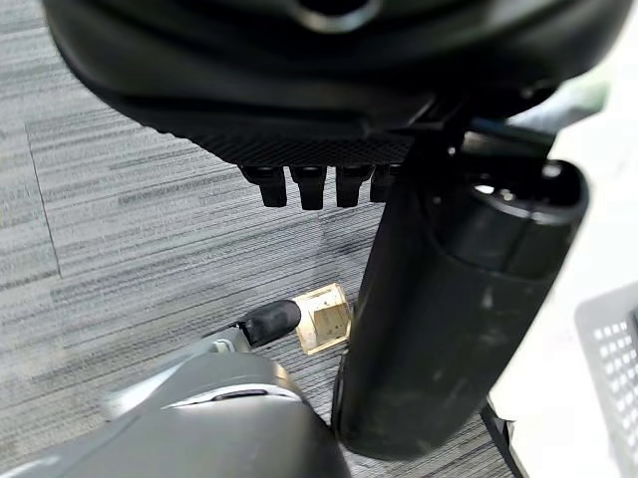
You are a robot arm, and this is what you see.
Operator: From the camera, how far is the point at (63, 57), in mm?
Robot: 46 millimeters
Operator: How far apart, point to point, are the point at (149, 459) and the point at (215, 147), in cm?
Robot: 7.7 centimeters
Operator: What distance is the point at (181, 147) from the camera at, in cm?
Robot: 62.3 centimeters
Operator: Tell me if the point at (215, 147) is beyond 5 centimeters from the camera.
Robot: yes
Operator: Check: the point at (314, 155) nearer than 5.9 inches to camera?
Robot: yes
